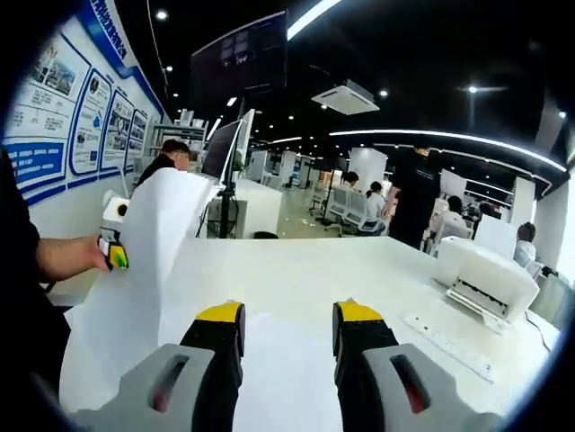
[request] Distance to the point at (276,220) exceeds distance to the point at (426,293) by how much? Use feet. Leave out the unit.
[reply] 6
[request] Depth to the point at (350,95), please. Use feet. Leave out the unit.
[reply] 8
[request] which is deeper the point at (292,163) or the point at (136,133)
[reply] point at (292,163)
[request] How far do you reckon the point at (331,234) is from the point at (292,163)? Use feet. Leave out the unit.
[reply] 8
